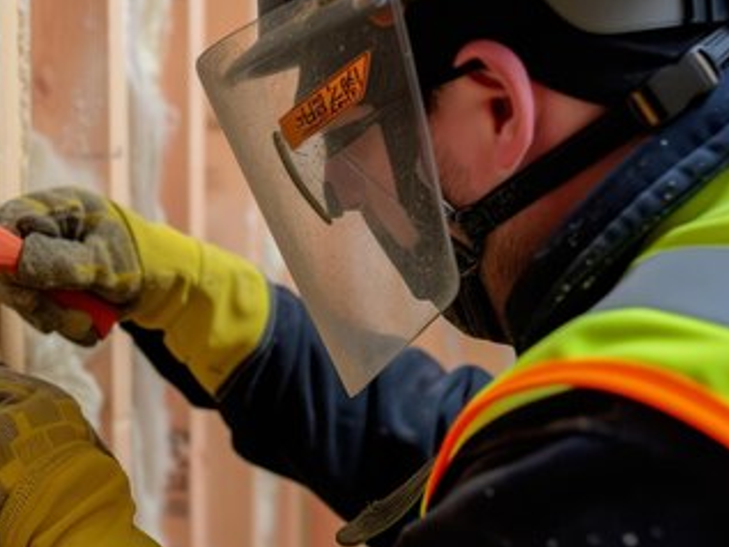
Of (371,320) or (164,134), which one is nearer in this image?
(371,320)

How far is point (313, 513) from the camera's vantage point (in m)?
2.30

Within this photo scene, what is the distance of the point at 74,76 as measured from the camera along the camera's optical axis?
1344mm

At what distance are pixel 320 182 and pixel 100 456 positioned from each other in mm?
311

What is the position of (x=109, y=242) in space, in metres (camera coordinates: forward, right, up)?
(1.16, -0.26, 0.03)

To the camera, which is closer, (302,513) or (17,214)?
(17,214)

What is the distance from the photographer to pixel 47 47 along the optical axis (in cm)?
136

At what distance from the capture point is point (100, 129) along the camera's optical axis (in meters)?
1.34

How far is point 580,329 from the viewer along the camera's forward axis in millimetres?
690

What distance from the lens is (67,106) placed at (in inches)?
53.3

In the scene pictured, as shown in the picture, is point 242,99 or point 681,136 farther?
point 242,99

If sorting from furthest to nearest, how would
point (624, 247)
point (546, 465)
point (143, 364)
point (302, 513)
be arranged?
point (302, 513)
point (143, 364)
point (624, 247)
point (546, 465)

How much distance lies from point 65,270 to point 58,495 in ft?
0.72

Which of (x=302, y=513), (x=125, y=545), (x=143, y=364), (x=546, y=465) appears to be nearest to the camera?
(x=546, y=465)

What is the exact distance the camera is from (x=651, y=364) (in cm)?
63

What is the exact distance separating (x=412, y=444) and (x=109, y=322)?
36cm

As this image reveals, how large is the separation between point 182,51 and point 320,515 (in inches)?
40.6

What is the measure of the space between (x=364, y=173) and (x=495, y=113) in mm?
120

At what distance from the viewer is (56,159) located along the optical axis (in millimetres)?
1362

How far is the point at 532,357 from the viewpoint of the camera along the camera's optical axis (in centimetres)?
71

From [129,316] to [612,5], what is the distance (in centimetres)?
63

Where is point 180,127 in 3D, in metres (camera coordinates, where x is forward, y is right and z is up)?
(1.68, -0.27, 0.21)

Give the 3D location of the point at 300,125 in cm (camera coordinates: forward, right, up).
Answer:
(93, -5, 12)
